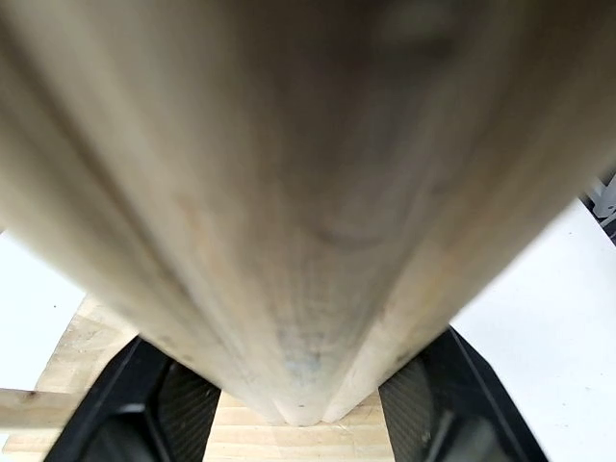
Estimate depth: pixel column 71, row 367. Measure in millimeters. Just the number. 192
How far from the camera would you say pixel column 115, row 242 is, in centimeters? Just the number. 4.3
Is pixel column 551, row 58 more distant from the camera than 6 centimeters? no
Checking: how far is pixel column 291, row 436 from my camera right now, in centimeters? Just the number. 12.0
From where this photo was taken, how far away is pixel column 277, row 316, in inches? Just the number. 2.1
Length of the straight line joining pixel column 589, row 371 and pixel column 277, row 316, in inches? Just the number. 7.6
